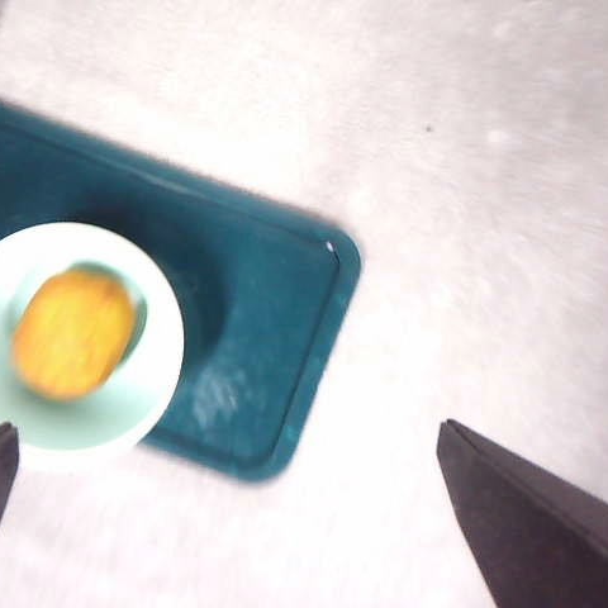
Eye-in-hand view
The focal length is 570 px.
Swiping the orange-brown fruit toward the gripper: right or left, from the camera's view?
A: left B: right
B
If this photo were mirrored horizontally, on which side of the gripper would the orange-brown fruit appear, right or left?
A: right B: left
A
